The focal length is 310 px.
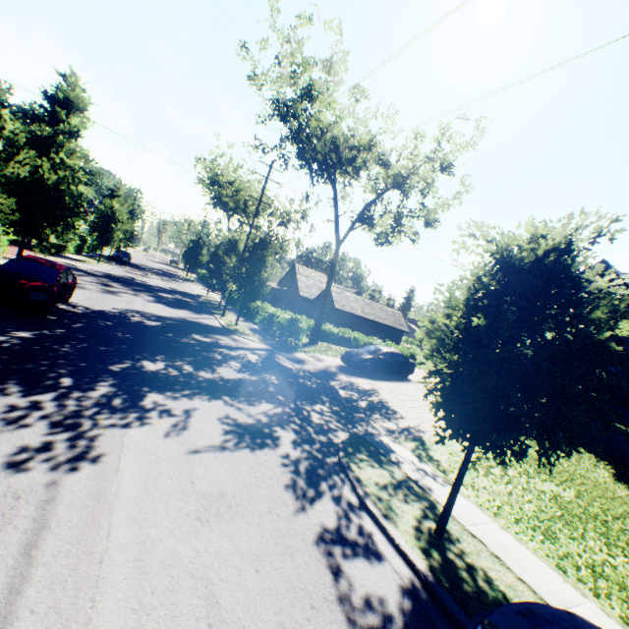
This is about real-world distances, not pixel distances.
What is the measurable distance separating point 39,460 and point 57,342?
5781mm

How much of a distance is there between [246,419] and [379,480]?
3.63 meters

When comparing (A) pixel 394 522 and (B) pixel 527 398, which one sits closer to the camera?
(B) pixel 527 398

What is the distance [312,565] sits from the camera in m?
4.48

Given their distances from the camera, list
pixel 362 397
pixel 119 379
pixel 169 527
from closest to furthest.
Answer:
pixel 169 527
pixel 119 379
pixel 362 397

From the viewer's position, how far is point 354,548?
16.6 ft

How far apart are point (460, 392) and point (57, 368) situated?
361 inches

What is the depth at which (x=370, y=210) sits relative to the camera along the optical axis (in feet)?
82.8

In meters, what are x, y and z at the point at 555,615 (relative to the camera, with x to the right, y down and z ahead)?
(2.79, 3.49, 3.64)

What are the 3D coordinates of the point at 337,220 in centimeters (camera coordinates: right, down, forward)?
(188, -763, 2558)

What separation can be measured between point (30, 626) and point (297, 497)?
3.80m

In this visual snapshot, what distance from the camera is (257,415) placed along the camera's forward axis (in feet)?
28.8

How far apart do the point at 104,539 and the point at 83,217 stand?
52.1 ft

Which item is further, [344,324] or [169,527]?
[344,324]

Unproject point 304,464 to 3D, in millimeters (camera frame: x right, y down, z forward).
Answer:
(-231, 3355, 7039)

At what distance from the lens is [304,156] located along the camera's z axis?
2289 cm

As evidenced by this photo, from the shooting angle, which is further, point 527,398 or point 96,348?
point 96,348

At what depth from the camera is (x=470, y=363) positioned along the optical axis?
5941mm

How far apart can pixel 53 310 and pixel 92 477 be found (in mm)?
10290

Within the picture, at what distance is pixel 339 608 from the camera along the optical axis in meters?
3.97

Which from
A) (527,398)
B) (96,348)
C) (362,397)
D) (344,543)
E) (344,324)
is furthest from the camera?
(344,324)

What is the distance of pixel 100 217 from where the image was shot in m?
29.7

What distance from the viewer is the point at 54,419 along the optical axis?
5.74 m
